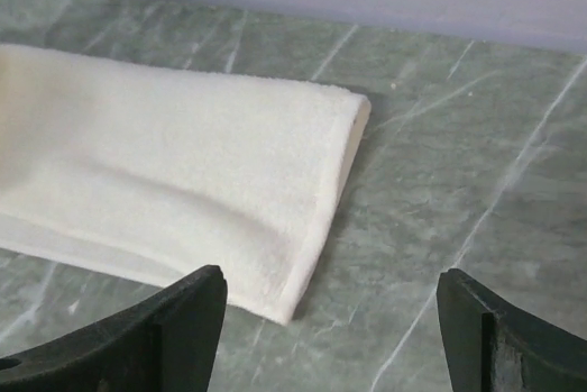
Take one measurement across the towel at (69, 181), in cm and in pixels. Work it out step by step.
True size ≈ 15.9 cm
Opposite edges: (45, 258), (108, 60)
Size in pixels = √((108 - 45)² + (258 - 60)²) = 208 px
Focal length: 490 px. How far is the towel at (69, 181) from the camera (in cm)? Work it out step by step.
Depth = focal length × true size / size in pixels = 490 × 15.9 / 208 = 37.5 cm
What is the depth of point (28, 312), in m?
0.341
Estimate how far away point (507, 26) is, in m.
0.294
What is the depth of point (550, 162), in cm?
27.0
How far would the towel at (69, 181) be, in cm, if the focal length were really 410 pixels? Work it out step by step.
Depth = focal length × true size / size in pixels = 410 × 15.9 / 208 = 31.3 cm
